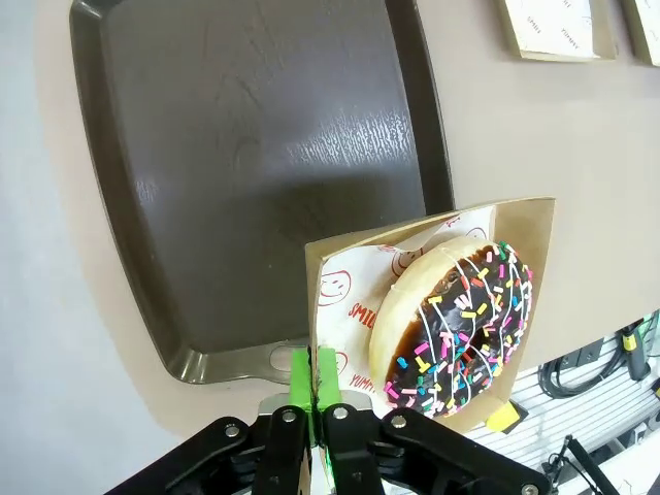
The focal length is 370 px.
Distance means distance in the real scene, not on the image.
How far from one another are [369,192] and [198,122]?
15.8cm

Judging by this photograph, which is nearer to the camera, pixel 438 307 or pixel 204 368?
pixel 438 307

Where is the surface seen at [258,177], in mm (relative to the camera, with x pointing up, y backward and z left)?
(65, -307, 55)

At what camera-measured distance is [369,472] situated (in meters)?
0.075

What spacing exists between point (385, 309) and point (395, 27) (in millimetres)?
248

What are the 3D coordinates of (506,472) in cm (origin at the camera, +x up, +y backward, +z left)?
(-5.0, -6.8, -4.2)

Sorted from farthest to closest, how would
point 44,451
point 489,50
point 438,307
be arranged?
point 44,451, point 489,50, point 438,307

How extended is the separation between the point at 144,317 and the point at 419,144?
289 millimetres

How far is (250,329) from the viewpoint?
349 mm

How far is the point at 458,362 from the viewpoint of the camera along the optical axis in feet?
0.514

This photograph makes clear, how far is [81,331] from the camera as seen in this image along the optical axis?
1.124ft

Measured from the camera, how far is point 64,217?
304 mm

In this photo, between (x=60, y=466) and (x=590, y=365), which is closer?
(x=60, y=466)

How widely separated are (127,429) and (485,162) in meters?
0.505

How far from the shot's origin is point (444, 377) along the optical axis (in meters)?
0.153

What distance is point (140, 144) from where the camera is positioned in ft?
0.954

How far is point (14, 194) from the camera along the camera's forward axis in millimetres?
292

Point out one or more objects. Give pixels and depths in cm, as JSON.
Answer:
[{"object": "box", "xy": [531, 238], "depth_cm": 17.7}]
